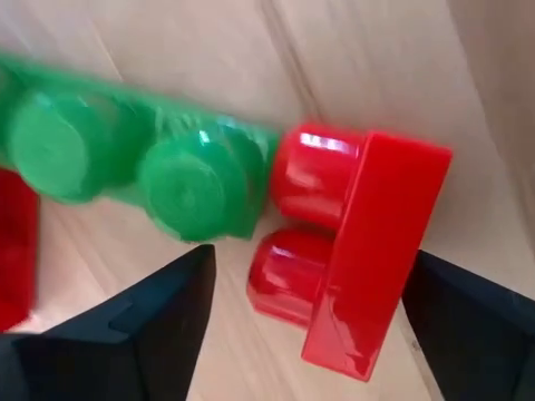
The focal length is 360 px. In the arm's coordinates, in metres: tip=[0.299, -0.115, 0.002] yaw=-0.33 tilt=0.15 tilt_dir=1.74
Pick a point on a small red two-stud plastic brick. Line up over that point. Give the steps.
Small red two-stud plastic brick: at (361, 251)
Where the gripper would land: (307, 267)
Offset right in the image ≈ 0.012 m
Offset up in the image ≈ 0.015 m
Image right, in the arm's axes = (cos(yaw), sin(yaw)) = (cos(-0.33), sin(-0.33)) = (0.946, -0.324)
Image up, in the arm's axes = (-sin(yaw), cos(yaw)) = (0.324, 0.946)
Move = offset right * image right + offset up * image up = 0.012 * (0.946, -0.324) + 0.015 * (0.324, 0.946) = (0.016, 0.010) m
New position = tip + move = (0.299, -0.115) + (0.016, 0.010) = (0.315, -0.105) m
Distance to move = sqrt(0.016^2 + 0.010^2) = 0.019 m
Lined up before moving (within 0.02 m)? 0.019 < 0.02, so yes
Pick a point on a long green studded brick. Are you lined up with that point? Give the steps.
Long green studded brick: at (81, 140)
Where the gripper would land: (307, 267)
Offset right in the image ≈ -0.051 m
Offset up in the image ≈ 0.038 m
Image right, in the arm's axes = (cos(yaw), sin(yaw)) = (cos(-0.33), sin(-0.33)) = (0.946, -0.324)
Image up, in the arm's axes = (-sin(yaw), cos(yaw)) = (0.324, 0.946)
Move = offset right * image right + offset up * image up = -0.051 * (0.946, -0.324) + 0.038 * (0.324, 0.946) = (-0.036, 0.052) m
New position = tip + move = (0.299, -0.115) + (-0.036, 0.052) = (0.263, -0.063) m
Distance to move = sqrt((-0.036)^2 + 0.052^2) = 0.063 m
Lined up (within 0.02 m)? 0.063 >= 0.02, so no
